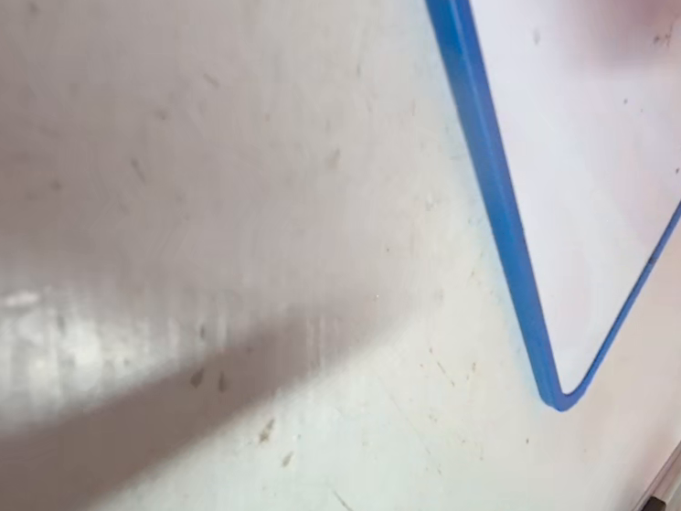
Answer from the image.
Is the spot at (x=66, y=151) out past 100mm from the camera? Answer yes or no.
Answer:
no
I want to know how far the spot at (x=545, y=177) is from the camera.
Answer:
It's about 148mm away.
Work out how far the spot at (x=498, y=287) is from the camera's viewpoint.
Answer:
149mm.
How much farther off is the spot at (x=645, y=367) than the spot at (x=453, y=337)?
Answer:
Roughly 160mm farther from the camera.
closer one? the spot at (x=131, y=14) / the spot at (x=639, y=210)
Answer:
The spot at (x=131, y=14).
